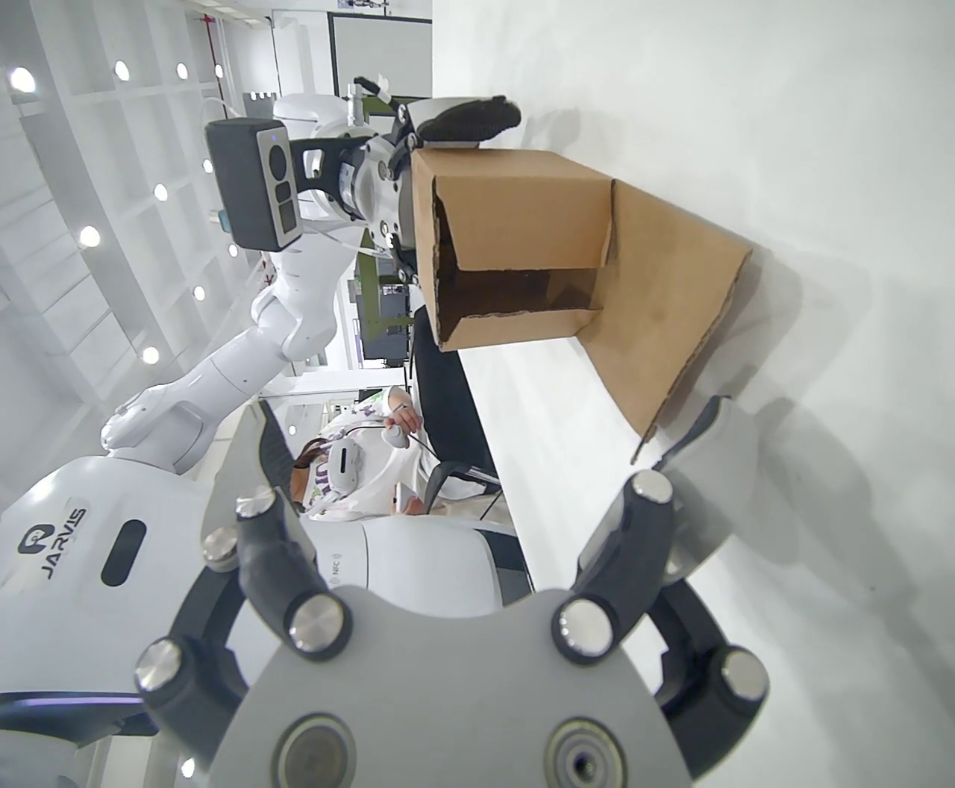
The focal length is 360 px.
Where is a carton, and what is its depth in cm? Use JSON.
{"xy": [532, 245], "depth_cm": 14.7}
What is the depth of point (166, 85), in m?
4.535
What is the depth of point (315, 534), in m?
0.467
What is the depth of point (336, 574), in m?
0.428
